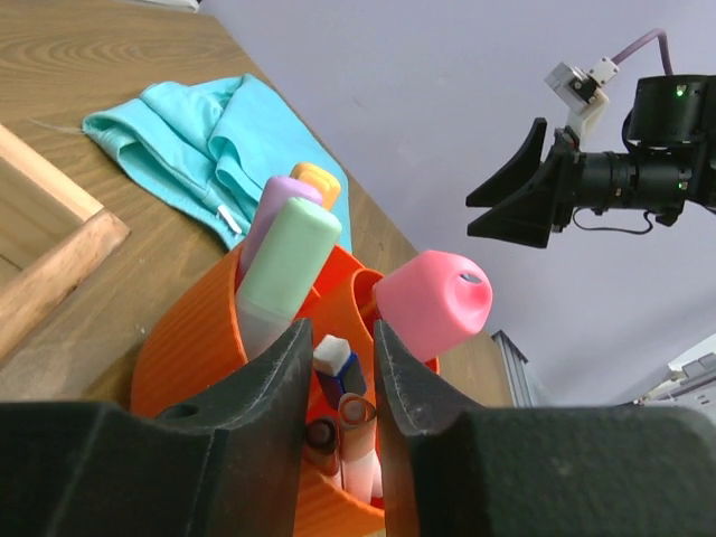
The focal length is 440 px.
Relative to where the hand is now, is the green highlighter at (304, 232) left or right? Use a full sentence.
To line up with the green highlighter at (304, 232), the gripper must shift left.
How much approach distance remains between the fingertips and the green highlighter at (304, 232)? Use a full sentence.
Moving straight along its axis, the tool tip reaches the level of the green highlighter at (304, 232) after 2.9 cm.
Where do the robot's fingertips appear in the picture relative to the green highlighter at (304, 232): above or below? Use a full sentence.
The robot's fingertips appear below the green highlighter at (304, 232) in the picture.
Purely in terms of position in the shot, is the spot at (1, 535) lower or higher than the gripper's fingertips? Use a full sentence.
The spot at (1, 535) is lower in the shot.
